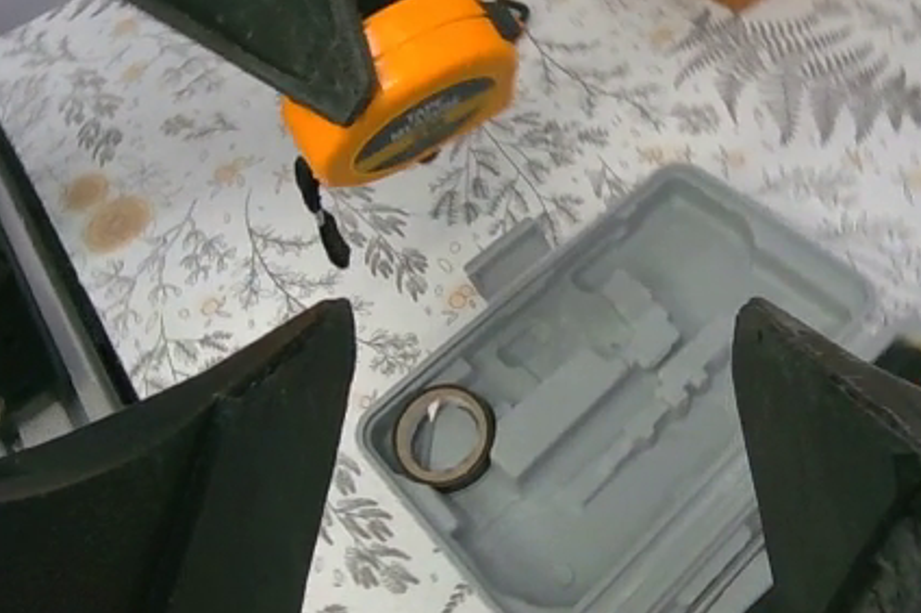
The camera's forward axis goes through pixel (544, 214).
- With axes x forward, y left, z up, give the vector in inches that goes from the camera to the tape measure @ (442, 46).
= (7.3, 0.9, 1.4)
